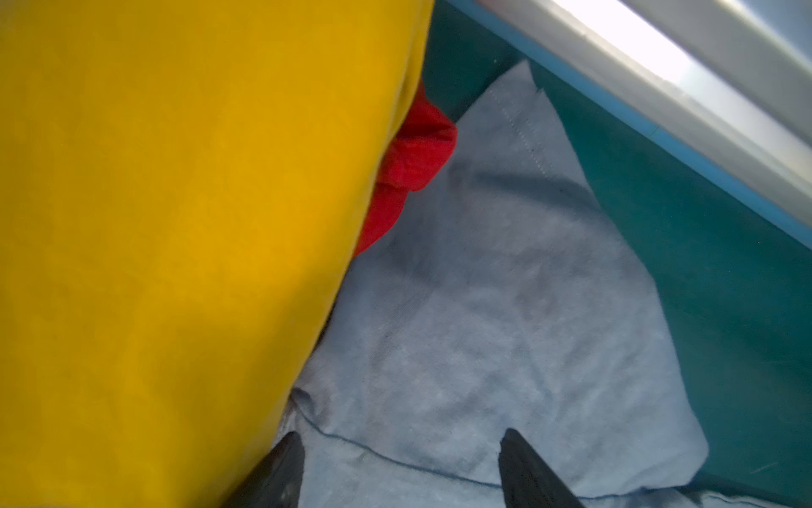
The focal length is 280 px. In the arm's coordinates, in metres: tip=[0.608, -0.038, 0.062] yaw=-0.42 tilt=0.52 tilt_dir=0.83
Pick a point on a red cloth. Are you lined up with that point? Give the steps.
Red cloth: pixel (421, 147)
Going straight down, the gripper lands at: (381, 385)
Gap right in the image ≈ 0.008 m
Gap up in the image ≈ 0.091 m
Image right, in the arm's axes = (cos(yaw), sin(yaw)) = (cos(-0.42), sin(-0.42)) = (0.913, -0.408)
Image up, in the arm's axes = (-sin(yaw), cos(yaw)) = (0.408, 0.913)
Move = gap right × image right + gap up × image up = 0.008 × (0.913, -0.408) + 0.091 × (0.408, 0.913) = (0.044, 0.080) m
Target = tip + move = (0.608, -0.038) + (0.044, 0.080) = (0.652, 0.042) m
Distance to move = √(0.044² + 0.080²) = 0.091 m
Lined up (within 0.02 m)? 0.091 ≥ 0.02, so no
